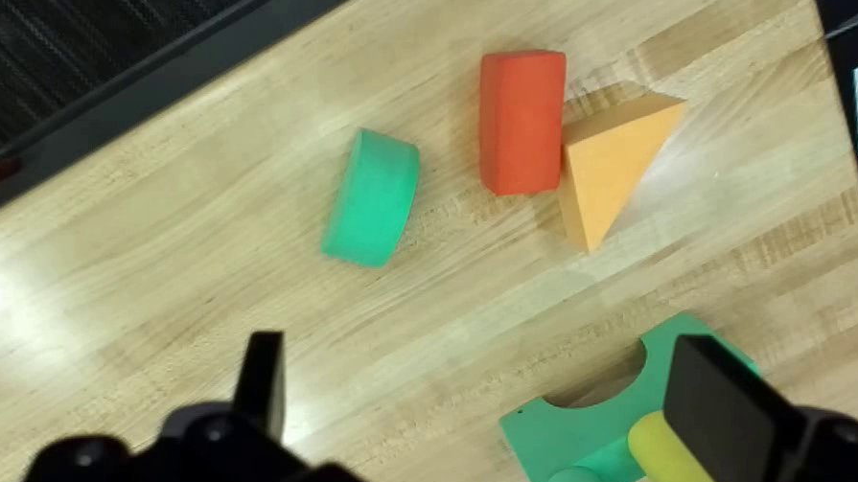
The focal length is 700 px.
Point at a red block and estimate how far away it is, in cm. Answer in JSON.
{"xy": [522, 123], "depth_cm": 38.5}
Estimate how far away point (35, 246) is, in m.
0.420
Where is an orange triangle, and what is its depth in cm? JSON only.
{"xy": [620, 163], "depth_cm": 40.2}
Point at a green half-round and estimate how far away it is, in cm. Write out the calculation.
Pixel: (372, 196)
Endpoints: (354, 264), (393, 138)
Span in pixels = √((393 − 354)² + (264 − 138)²) = 132 px
True span ≈ 7.7 cm
Distance = focal length × true span / span in pixels = 700 × 7.7 / 132 = 40.8 cm
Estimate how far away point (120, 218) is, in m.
0.419
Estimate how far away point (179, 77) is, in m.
1.339
